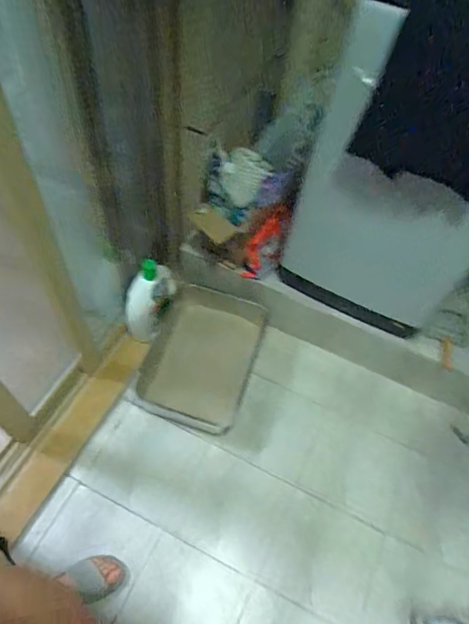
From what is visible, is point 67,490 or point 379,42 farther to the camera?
point 67,490

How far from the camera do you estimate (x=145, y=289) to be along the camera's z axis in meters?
1.425

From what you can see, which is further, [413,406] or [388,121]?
[413,406]

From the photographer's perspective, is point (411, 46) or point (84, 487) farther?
point (84, 487)

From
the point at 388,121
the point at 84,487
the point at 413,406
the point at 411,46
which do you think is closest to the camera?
the point at 411,46

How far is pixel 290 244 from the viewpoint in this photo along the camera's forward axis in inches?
55.98

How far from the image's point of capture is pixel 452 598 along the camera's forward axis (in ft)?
3.805

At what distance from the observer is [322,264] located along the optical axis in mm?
1401

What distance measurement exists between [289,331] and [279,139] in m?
0.633

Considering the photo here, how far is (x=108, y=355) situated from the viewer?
5.330 ft

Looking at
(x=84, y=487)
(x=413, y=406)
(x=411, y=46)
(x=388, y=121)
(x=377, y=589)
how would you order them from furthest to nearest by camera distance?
(x=413, y=406) > (x=84, y=487) > (x=377, y=589) > (x=388, y=121) > (x=411, y=46)

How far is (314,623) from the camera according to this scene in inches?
45.06

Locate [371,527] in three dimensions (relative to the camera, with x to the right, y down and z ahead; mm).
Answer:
(420, 676, 1310)

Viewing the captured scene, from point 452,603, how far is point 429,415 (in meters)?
0.568

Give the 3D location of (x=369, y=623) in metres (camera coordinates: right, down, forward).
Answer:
(0.370, 0.870, 1.145)

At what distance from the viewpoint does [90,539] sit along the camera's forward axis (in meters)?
1.223

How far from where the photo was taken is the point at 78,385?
144.6cm

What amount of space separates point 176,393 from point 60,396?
386mm

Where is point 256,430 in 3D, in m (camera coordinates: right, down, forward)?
(0.072, 0.416, 1.463)

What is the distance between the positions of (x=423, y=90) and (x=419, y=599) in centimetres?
126.6

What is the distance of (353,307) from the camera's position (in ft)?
4.954

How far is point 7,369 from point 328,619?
1421mm

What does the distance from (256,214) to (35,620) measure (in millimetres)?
1207
